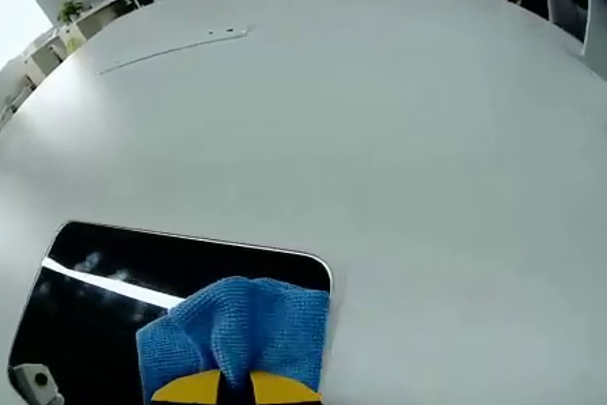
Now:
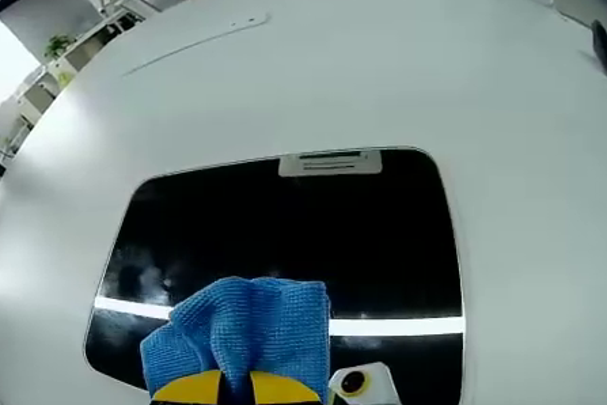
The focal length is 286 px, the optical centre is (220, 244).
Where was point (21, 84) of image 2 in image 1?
[29, 45]
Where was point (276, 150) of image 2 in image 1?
[178, 218]
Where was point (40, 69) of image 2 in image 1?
[51, 32]
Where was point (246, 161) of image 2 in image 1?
[147, 227]
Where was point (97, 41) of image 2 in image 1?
[111, 11]
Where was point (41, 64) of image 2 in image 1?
[53, 27]
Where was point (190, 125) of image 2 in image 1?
[123, 162]
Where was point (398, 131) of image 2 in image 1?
[313, 221]
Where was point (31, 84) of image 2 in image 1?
[40, 46]
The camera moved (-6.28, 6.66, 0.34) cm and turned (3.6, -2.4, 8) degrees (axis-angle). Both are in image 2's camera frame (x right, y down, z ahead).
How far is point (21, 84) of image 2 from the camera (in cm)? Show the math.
Same point in image 1: (29, 45)
Lens distortion: too large to triangulate
Estimated depth: about 352.8 cm
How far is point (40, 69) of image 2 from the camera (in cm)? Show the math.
Same point in image 1: (51, 32)
Lens distortion: too large to triangulate
Estimated depth: about 352.7 cm
